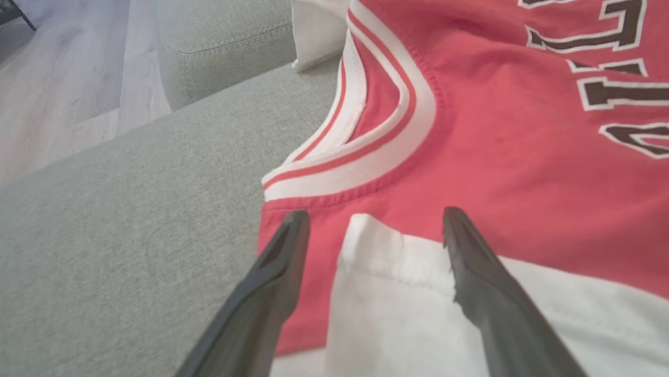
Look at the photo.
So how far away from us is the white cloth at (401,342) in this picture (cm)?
9.2cm.

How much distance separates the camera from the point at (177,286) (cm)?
14.2cm.

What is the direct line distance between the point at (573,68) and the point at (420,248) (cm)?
10.1cm.

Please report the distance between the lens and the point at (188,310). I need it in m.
0.134m.

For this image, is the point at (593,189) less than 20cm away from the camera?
Yes.

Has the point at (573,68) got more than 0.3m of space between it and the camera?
No.

